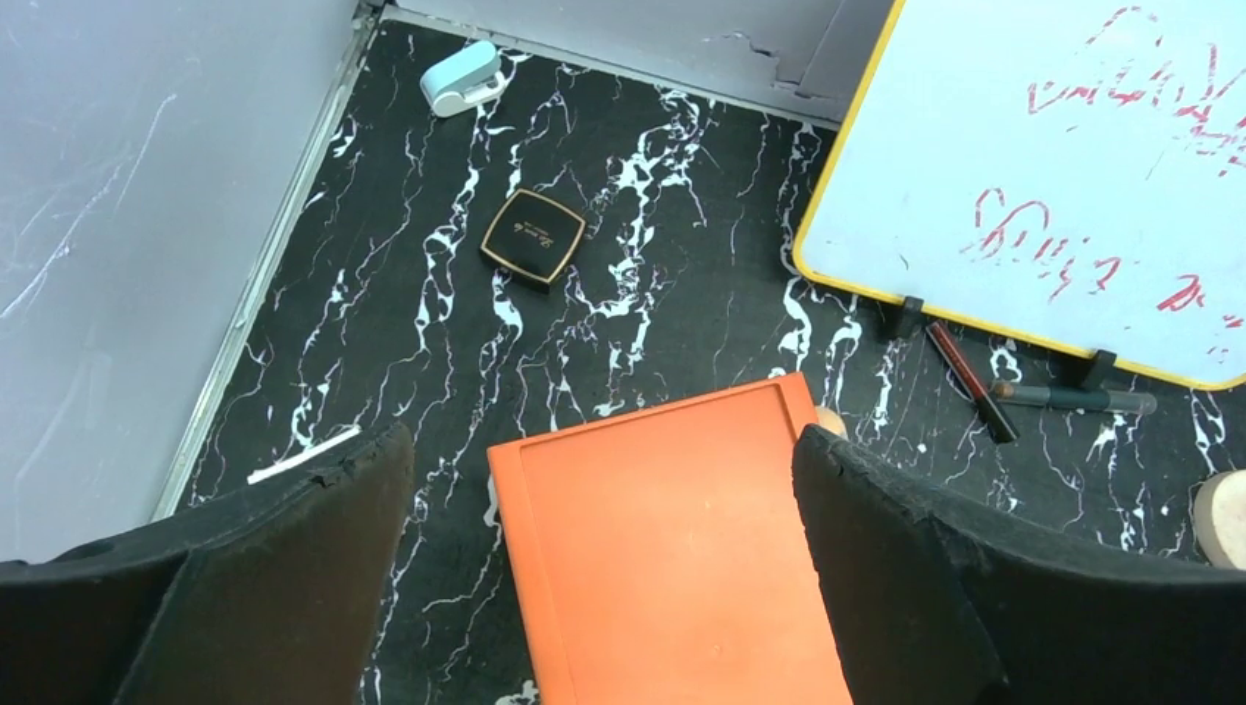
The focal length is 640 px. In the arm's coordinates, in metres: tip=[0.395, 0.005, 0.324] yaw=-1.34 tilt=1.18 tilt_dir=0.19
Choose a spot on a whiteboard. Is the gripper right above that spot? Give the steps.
Whiteboard: at (1032, 191)
Where the gripper would land: (578, 496)
Offset right in the picture: about 0.298 m
Offset up in the picture: about 0.202 m
Picture right, in the arm's axes = (cos(yaw), sin(yaw)) = (cos(-1.34), sin(-1.34)) = (0.229, -0.973)
Picture up, in the arm's axes = (-sin(yaw), cos(yaw)) = (0.973, 0.229)
Move = offset right * picture right + offset up * picture up = 0.298 * (0.229, -0.973) + 0.202 * (0.973, 0.229) = (0.265, -0.244) m
Target = tip + move = (0.395, 0.005) + (0.265, -0.244) = (0.660, -0.239) m
Length of the move = sqrt(0.265^2 + (-0.244)^2) = 0.360 m
Lined up (within 0.02 m)? 0.360 >= 0.02, so no
